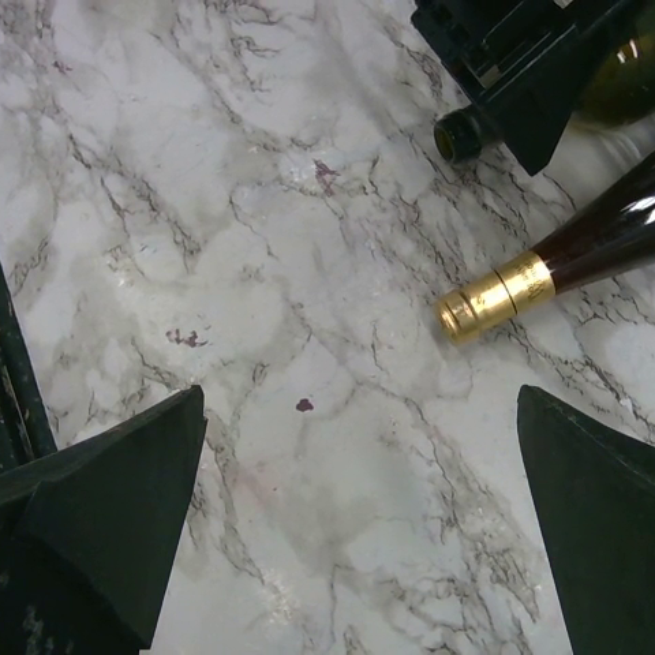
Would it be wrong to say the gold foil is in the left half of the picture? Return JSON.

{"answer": "yes"}

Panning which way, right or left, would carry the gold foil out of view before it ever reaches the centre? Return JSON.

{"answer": "left"}

